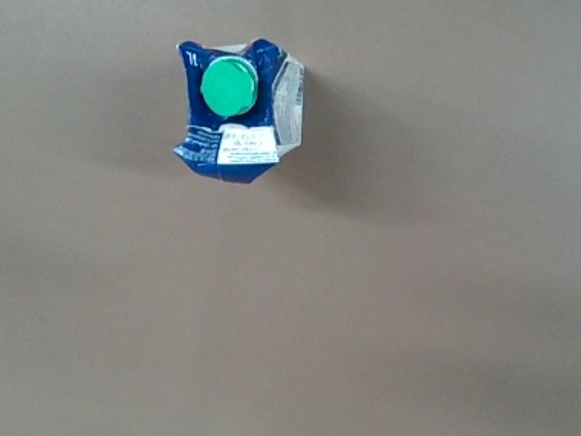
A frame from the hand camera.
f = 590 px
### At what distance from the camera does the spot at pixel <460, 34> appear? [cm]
about 51.0 cm

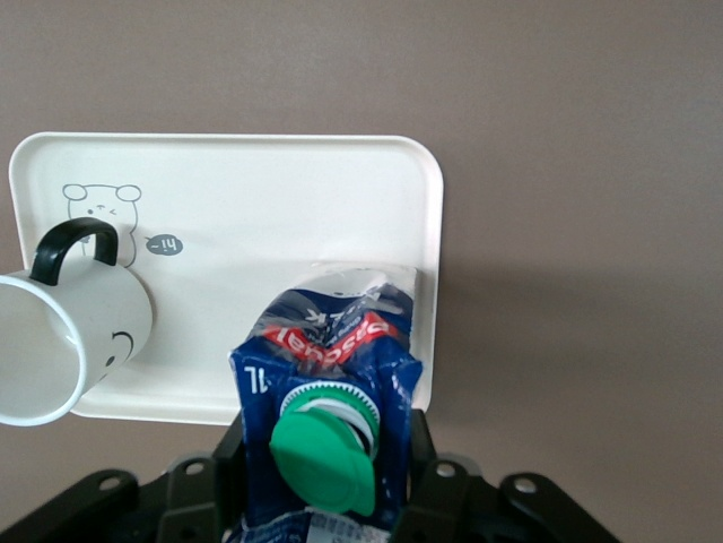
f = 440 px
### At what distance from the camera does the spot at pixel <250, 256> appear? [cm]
about 32.6 cm

